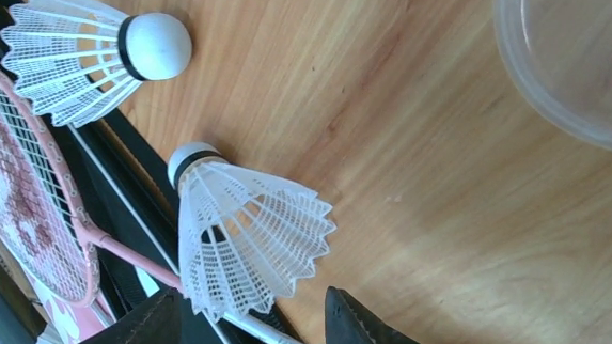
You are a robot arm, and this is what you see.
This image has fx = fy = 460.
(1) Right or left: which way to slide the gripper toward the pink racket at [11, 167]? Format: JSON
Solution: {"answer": "left"}
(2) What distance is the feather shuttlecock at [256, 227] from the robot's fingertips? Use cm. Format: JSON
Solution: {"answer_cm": 4.4}
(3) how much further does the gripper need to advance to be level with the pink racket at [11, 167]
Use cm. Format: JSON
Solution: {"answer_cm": 18.3}
